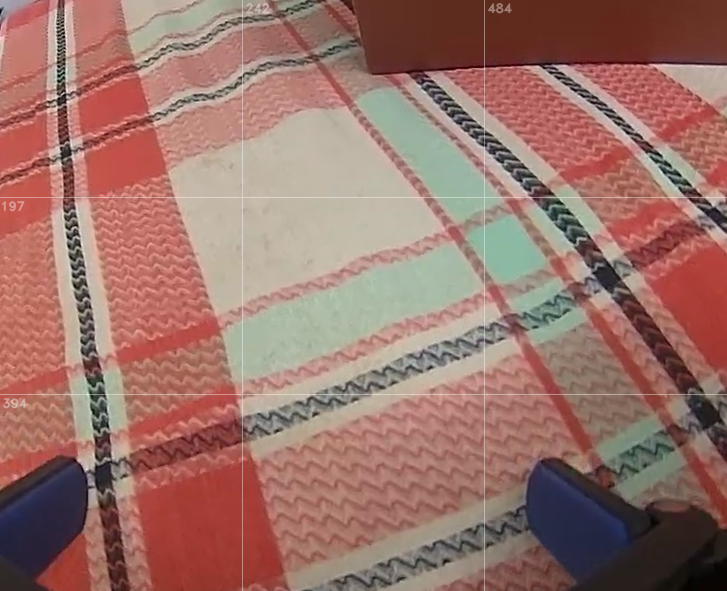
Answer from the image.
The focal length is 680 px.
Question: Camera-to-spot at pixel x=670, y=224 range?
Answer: 191mm, roughly.

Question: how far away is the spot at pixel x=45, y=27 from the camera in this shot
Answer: Depth: 346mm.

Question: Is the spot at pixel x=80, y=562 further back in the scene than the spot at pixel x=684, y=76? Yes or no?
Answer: no

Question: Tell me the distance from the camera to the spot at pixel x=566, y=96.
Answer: Roughly 237mm.

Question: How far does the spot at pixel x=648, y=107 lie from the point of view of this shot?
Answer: It's roughly 228mm from the lens.

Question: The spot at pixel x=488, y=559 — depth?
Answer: About 140mm.

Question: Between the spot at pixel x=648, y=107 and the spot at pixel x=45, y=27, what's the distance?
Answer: ~328mm

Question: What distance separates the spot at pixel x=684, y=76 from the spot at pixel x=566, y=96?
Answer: The distance is about 54mm.

